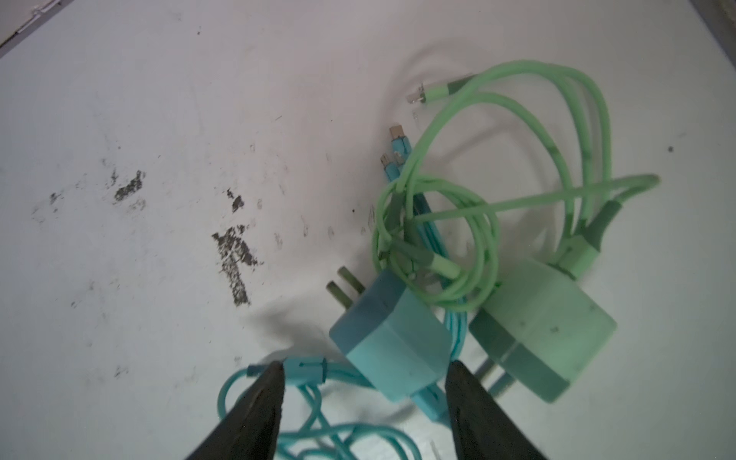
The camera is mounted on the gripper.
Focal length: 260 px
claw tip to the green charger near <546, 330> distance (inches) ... 3.1
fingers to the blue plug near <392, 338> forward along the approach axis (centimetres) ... 1.8
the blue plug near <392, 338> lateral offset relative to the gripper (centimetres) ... right 1.2
